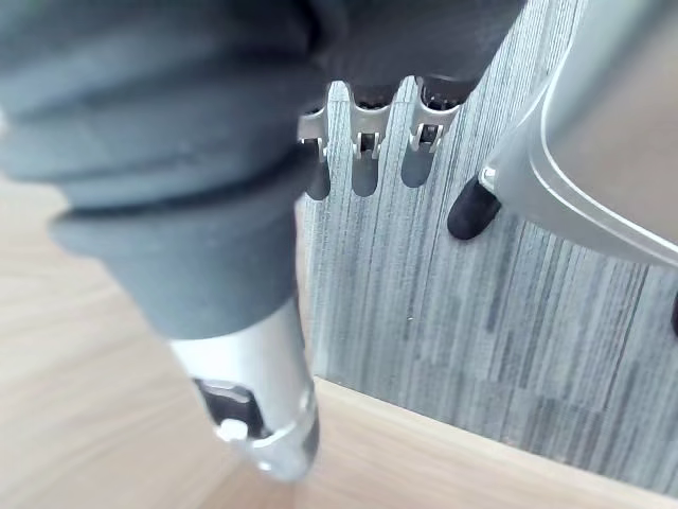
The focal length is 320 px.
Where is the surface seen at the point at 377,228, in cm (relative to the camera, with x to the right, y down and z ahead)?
(9.4, -7.7, 62.5)

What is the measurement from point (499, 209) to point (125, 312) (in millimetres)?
550

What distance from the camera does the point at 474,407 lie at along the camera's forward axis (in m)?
0.60

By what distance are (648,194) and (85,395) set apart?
41.7cm

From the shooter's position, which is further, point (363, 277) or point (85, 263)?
point (363, 277)

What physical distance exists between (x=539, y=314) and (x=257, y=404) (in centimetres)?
59.7

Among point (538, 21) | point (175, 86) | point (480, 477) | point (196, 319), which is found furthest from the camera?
point (480, 477)

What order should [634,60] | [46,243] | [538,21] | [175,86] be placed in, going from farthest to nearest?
1. [538,21]
2. [46,243]
3. [634,60]
4. [175,86]

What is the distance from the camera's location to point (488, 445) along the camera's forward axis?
585 millimetres

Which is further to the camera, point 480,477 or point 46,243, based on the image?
point 480,477

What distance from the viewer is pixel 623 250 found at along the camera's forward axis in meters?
0.16

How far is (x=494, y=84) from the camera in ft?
1.69

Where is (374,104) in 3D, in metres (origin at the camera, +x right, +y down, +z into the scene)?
(0.016, -0.060, 0.117)

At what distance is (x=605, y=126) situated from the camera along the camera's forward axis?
0.13 metres

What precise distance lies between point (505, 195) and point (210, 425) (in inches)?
17.19

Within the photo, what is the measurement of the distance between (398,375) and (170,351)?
448 mm

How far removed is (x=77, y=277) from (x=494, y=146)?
1.935 feet

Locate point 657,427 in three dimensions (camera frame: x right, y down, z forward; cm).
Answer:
(52.1, 25.4, 49.6)

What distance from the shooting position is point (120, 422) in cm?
32.1

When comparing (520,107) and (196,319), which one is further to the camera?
(520,107)

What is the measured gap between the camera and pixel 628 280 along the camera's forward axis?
485mm

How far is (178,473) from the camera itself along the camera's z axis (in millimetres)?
384

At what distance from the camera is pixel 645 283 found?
1.566 feet
